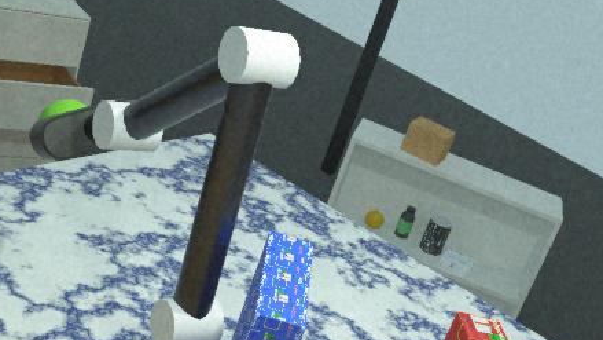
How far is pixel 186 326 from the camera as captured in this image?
1.22 meters

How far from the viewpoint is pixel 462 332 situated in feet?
4.71

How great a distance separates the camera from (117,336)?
151.2cm

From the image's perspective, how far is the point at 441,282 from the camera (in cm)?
199.8
